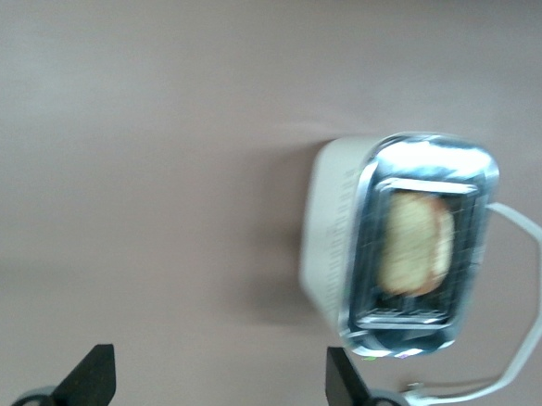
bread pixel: <418, 243>
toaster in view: yes
